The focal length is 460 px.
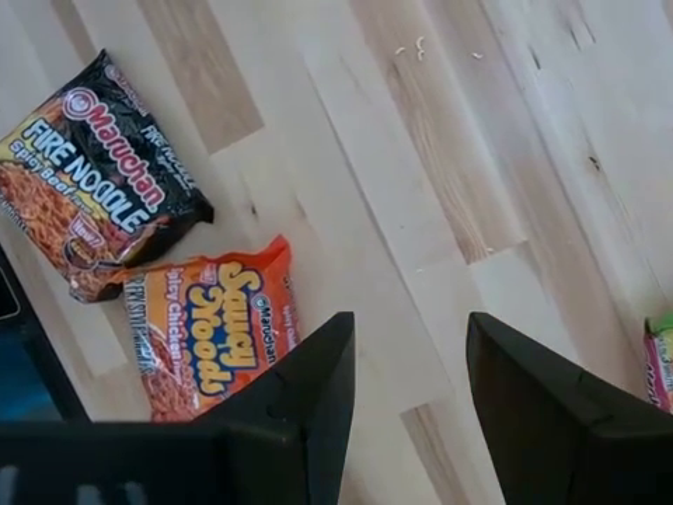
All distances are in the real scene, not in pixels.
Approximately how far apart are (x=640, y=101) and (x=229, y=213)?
286 millimetres

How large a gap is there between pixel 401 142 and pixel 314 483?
0.269 meters

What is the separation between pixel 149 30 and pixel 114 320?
0.705 ft

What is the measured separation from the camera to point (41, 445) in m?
0.037

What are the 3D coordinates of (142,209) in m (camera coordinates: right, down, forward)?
(-0.127, -0.028, 0.307)

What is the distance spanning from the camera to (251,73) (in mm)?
322

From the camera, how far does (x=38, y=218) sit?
31.7 centimetres

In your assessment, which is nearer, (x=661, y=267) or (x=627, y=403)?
(x=627, y=403)

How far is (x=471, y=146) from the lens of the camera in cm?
29.9

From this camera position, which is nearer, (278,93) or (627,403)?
(627,403)

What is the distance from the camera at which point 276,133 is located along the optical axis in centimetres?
32.3

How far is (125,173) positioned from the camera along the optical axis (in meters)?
0.310

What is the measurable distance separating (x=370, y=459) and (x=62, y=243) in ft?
0.865

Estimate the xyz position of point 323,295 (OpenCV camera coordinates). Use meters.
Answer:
(-0.009, 0.031, 0.328)

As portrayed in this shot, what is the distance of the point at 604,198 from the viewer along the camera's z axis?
28.5 cm

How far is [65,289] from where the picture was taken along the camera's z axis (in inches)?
14.31

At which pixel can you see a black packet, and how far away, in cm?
[91, 169], 31.3 cm
